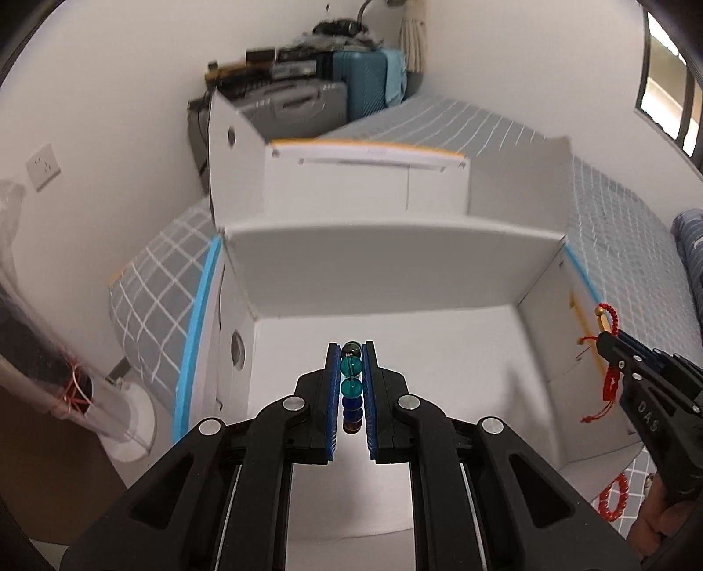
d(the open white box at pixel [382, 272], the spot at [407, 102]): 94.8 centimeters.
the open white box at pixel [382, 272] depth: 23.9 centimeters.
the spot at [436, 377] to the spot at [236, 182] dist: 27.1 centimeters.
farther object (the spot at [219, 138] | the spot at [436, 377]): The spot at [436, 377].
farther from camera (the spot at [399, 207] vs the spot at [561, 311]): The spot at [399, 207].
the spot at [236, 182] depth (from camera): 22.6 centimeters.
